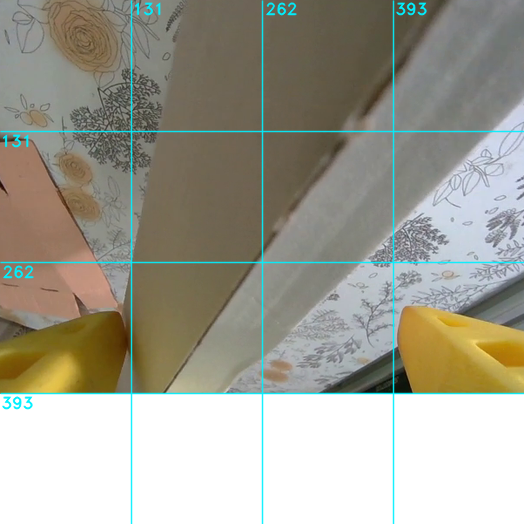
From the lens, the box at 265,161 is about 5 cm away.
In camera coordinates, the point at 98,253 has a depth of 33 cm.
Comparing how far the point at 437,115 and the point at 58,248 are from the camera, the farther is the point at 58,248.
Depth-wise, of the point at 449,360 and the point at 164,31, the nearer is the point at 449,360.
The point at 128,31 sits 17 cm from the camera.
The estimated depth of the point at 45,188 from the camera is 27 cm.
